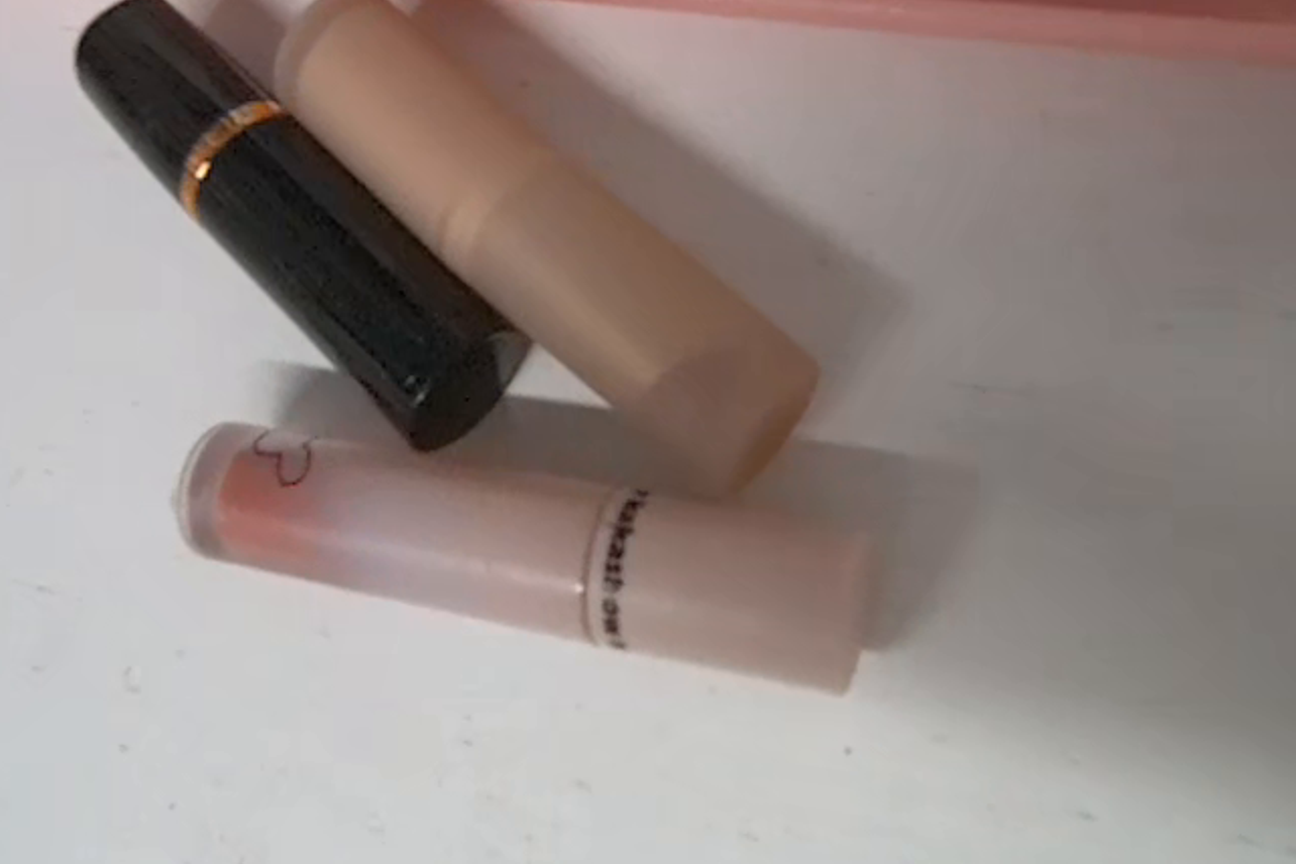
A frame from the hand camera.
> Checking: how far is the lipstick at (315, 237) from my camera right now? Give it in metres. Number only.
0.183
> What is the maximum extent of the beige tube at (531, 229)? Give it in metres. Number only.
0.085
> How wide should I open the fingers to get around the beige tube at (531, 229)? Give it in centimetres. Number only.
1.9
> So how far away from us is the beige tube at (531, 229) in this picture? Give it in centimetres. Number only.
17.3
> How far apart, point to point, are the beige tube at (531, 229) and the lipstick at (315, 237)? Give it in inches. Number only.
1.2
